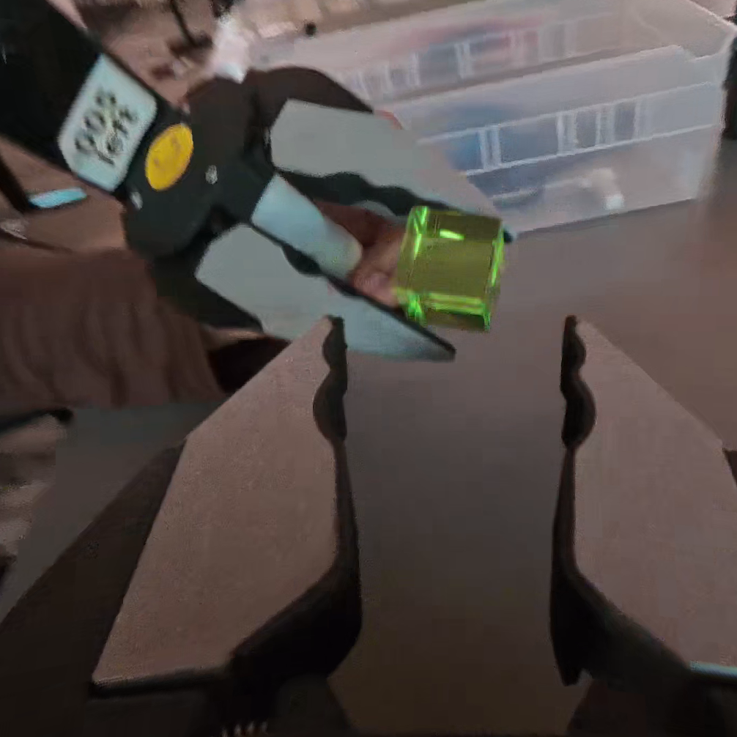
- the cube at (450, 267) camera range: 16 centimeters
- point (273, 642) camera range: 7 centimeters
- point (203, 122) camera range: 23 centimeters
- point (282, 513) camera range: 8 centimeters
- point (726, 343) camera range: 27 centimeters
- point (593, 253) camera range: 35 centimeters
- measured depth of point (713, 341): 27 centimeters
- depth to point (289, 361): 12 centimeters
